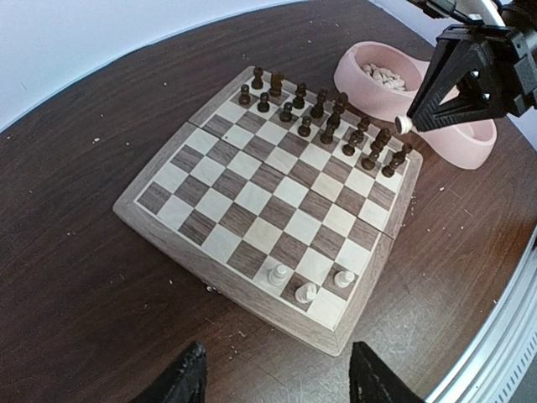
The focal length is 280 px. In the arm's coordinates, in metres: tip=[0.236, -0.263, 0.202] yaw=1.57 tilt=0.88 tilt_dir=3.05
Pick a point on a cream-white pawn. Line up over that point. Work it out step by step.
Cream-white pawn: pixel (278, 274)
Going straight down, the gripper lands at: (258, 343)
Error right in the picture ≈ 0.016 m
Error up in the picture ≈ 0.065 m
Picture right, in the arm's axes = (cos(yaw), sin(yaw)) = (cos(1.57), sin(1.57)) = (0.001, 1.000)
Picture up, in the arm's axes = (-sin(yaw), cos(yaw)) = (-1.000, 0.001)
Move = error right × picture right + error up × picture up = 0.016 × (0.001, 1.000) + 0.065 × (-1.000, 0.001) = (-0.065, 0.016) m
Goal = tip + move = (0.236, -0.263) + (-0.065, 0.016) = (0.171, -0.247) m
Distance to move = √((-0.065)² + 0.016²) = 0.067 m
Lined up before the move (within 0.02 m)? 0.067 ≥ 0.02, so no
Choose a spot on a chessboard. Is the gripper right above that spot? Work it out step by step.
Chessboard: pixel (243, 197)
Going straight down, the gripper lands at: (258, 343)
Error right in the picture ≈ -0.021 m
Error up in the picture ≈ 0.149 m
Picture right, in the arm's axes = (cos(yaw), sin(yaw)) = (cos(1.57), sin(1.57)) = (0.001, 1.000)
Picture up, in the arm's axes = (-sin(yaw), cos(yaw)) = (-1.000, 0.001)
Move = error right × picture right + error up × picture up = -0.021 × (0.001, 1.000) + 0.149 × (-1.000, 0.001) = (-0.149, -0.021) m
Goal = tip + move = (0.236, -0.263) + (-0.149, -0.021) = (0.087, -0.284) m
Distance to move = √((-0.149)² + (-0.021)²) = 0.150 m
Lined up (within 0.02 m)? 0.150 ≥ 0.02, so no
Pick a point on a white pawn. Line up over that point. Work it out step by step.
White pawn: pixel (344, 279)
Going straight down, the gripper lands at: (258, 343)
Error right in the picture ≈ 0.078 m
Error up in the picture ≈ 0.060 m
Picture right, in the arm's axes = (cos(yaw), sin(yaw)) = (cos(1.57), sin(1.57)) = (0.001, 1.000)
Picture up, in the arm's axes = (-sin(yaw), cos(yaw)) = (-1.000, 0.001)
Move = error right × picture right + error up × picture up = 0.078 × (0.001, 1.000) + 0.060 × (-1.000, 0.001) = (-0.060, 0.078) m
Goal = tip + move = (0.236, -0.263) + (-0.060, 0.078) = (0.176, -0.185) m
Distance to move = √((-0.060)² + 0.078²) = 0.098 m
Lined up before the move (within 0.02 m)? 0.098 ≥ 0.02, so no
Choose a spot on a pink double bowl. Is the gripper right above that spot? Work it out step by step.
Pink double bowl: pixel (465, 144)
Going straight down, the gripper lands at: (258, 343)
Error right in the picture ≈ 0.301 m
Error up in the picture ≈ 0.253 m
Picture right, in the arm's axes = (cos(yaw), sin(yaw)) = (cos(1.57), sin(1.57)) = (0.001, 1.000)
Picture up, in the arm's axes = (-sin(yaw), cos(yaw)) = (-1.000, 0.001)
Move = error right × picture right + error up × picture up = 0.301 × (0.001, 1.000) + 0.253 × (-1.000, 0.001) = (-0.253, 0.301) m
Goal = tip + move = (0.236, -0.263) + (-0.253, 0.301) = (-0.017, 0.038) m
Distance to move = √((-0.253)² + 0.301²) = 0.393 m
Lined up (within 0.02 m)? 0.393 ≥ 0.02, so no
